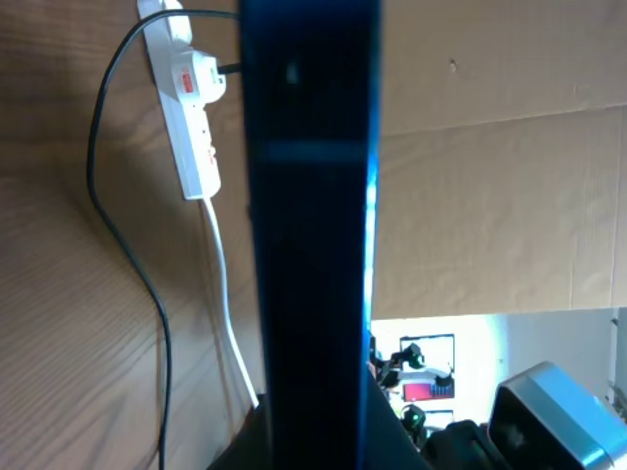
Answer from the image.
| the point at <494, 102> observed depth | 785 mm |
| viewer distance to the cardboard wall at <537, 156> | 795 mm |
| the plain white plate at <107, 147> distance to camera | not in this picture |
